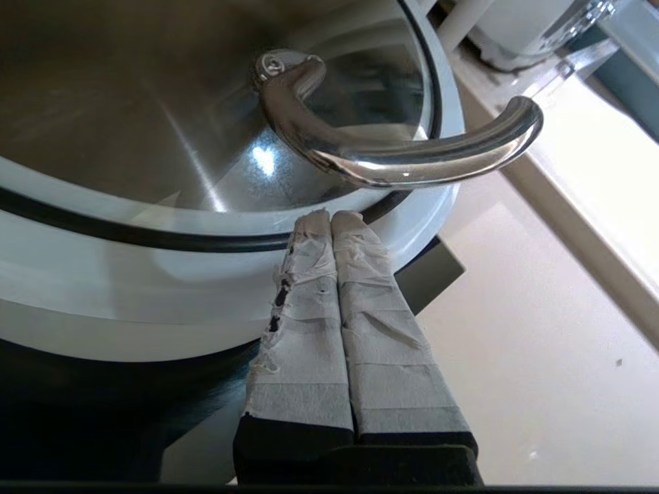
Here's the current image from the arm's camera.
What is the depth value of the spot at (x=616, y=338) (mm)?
439
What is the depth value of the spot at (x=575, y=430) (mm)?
364
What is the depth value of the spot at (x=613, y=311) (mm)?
457
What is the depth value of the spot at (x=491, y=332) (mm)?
386
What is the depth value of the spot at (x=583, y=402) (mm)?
383
